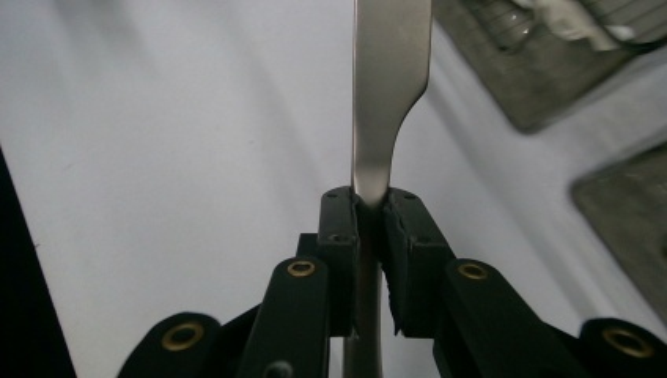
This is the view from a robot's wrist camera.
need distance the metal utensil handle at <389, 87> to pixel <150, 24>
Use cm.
around 19.4 cm

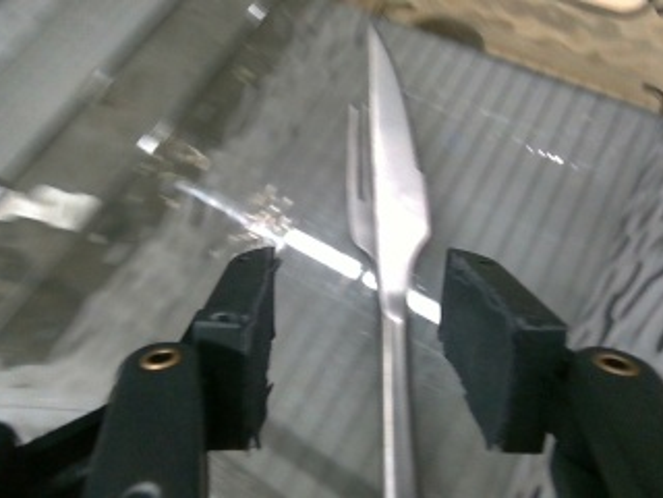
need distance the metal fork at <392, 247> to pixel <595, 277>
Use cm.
around 8.5 cm

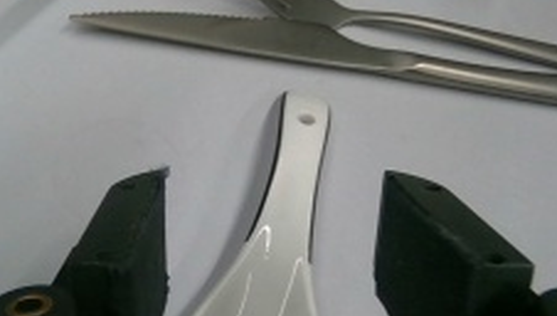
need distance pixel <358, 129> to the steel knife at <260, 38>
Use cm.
around 5.0 cm

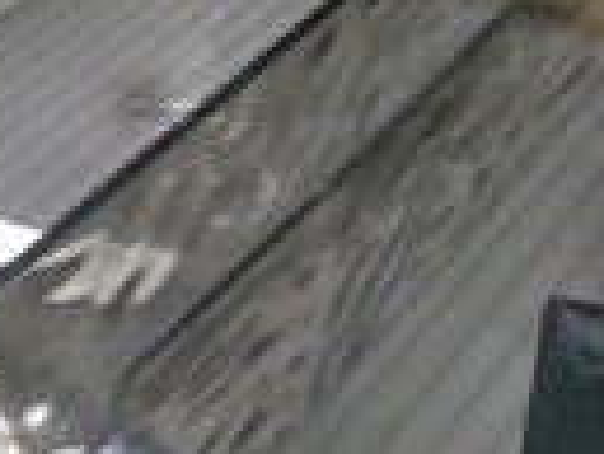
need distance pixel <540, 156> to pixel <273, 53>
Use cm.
around 11.8 cm

